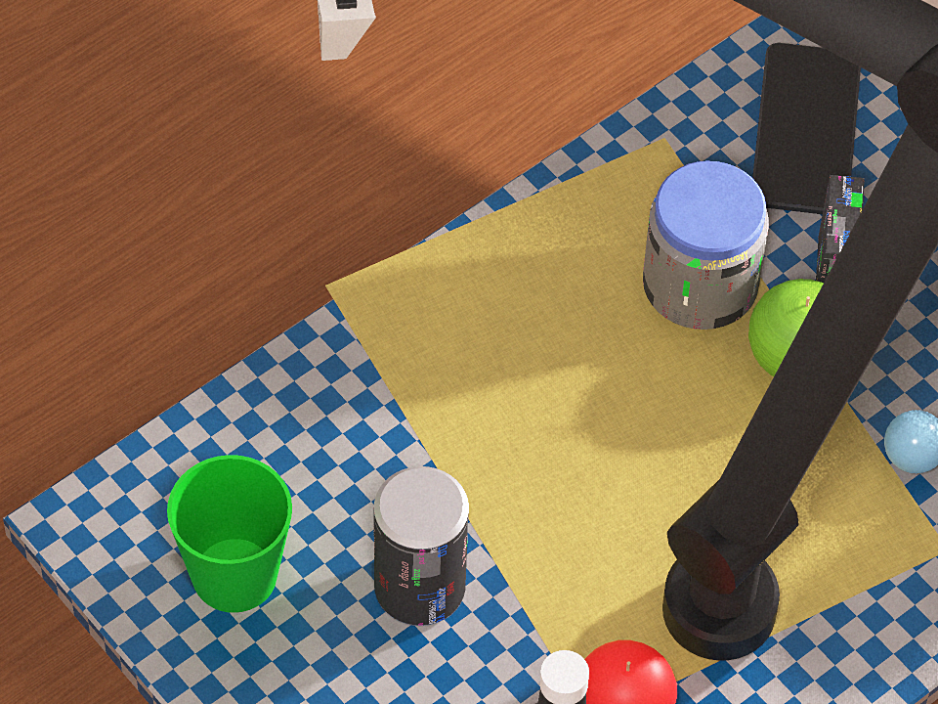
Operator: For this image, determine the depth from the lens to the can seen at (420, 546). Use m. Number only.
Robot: 2.49
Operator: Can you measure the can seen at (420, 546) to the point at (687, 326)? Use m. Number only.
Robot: 0.34
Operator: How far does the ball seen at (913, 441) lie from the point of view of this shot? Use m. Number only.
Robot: 2.63
